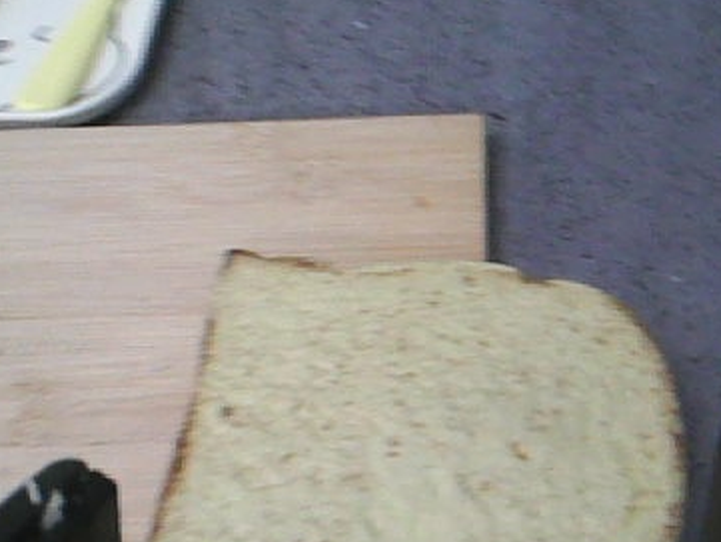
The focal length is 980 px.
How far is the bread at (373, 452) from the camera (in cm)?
27.2
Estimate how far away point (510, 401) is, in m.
0.281
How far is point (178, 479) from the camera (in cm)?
27.6
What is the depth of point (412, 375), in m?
0.289
